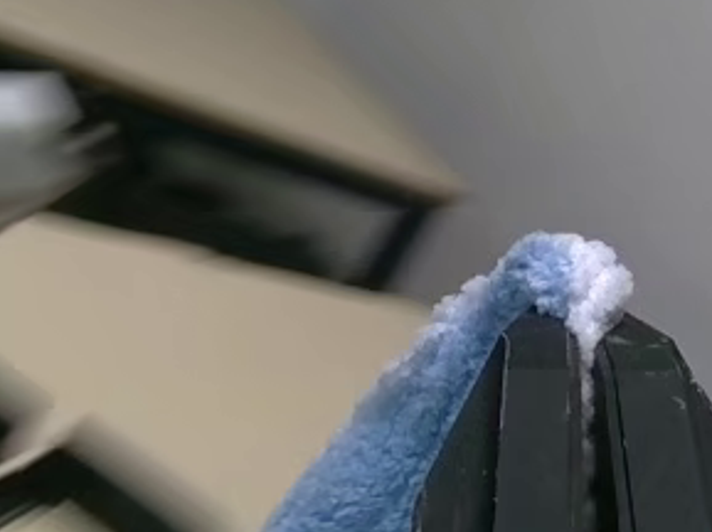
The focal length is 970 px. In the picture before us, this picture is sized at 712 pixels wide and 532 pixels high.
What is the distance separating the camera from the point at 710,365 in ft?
3.311

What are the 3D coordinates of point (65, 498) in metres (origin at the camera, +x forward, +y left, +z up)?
(0.325, 0.092, -0.075)

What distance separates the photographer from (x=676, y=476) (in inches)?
3.47

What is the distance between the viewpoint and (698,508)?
8.4 centimetres

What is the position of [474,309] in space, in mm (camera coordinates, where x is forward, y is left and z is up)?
(134, -17, -6)

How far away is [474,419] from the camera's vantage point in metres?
0.103

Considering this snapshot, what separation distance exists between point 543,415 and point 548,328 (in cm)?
1.8

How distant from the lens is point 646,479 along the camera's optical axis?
0.290ft

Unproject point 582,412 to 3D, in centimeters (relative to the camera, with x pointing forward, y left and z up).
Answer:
(10.3, -2.5, -1.6)

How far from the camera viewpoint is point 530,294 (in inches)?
5.03

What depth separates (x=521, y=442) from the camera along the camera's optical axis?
95 millimetres

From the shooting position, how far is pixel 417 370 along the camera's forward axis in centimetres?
13.6

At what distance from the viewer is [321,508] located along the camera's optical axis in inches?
5.41
